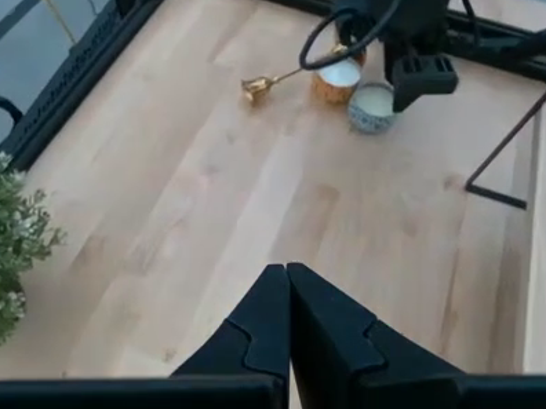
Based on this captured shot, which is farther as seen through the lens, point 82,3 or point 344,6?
point 82,3

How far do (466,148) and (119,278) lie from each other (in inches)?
17.58

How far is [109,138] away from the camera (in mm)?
537

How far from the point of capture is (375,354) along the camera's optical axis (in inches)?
2.54

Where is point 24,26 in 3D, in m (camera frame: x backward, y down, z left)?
(-1.778, -0.747, 1.046)

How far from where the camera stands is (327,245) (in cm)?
49.3

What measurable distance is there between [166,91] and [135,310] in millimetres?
294

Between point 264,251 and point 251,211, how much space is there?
0.165 feet

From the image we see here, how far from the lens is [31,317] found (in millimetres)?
423

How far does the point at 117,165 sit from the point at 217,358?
1.622ft

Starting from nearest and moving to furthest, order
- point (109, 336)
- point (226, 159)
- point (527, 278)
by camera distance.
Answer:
1. point (527, 278)
2. point (109, 336)
3. point (226, 159)

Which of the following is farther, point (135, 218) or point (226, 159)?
point (226, 159)

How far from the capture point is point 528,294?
329mm

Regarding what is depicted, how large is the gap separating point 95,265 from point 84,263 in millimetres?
12

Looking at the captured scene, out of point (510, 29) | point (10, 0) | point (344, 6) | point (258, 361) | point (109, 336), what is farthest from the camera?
point (10, 0)

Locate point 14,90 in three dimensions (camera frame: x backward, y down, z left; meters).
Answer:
(-1.611, -0.435, 0.983)

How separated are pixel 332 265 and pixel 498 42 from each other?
423mm

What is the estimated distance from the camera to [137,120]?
55.4 centimetres

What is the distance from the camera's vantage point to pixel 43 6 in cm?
184.9

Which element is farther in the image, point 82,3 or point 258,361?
point 82,3

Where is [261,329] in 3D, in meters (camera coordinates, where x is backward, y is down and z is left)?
(-0.072, 0.020, 0.002)

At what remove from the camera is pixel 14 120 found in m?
1.396

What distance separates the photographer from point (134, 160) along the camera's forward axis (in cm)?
52.4
